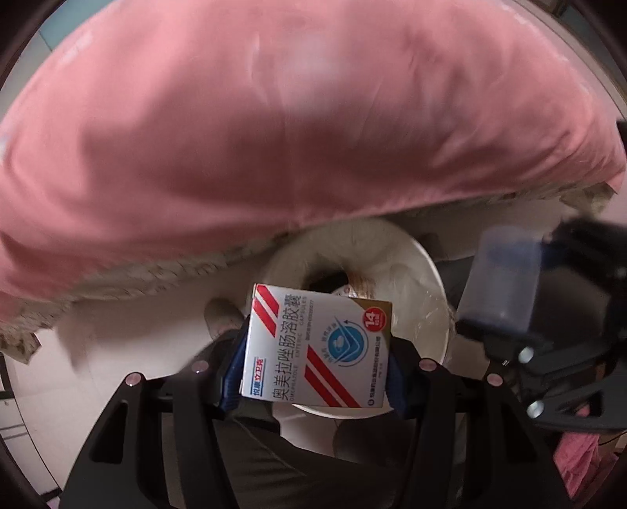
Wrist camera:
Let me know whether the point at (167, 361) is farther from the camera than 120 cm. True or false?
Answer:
False.
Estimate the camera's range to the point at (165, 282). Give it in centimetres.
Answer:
24.9 cm.
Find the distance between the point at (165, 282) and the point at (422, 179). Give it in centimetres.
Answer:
29.0 cm.
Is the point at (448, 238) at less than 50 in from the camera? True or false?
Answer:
True.
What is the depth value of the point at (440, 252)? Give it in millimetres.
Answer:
538 mm.
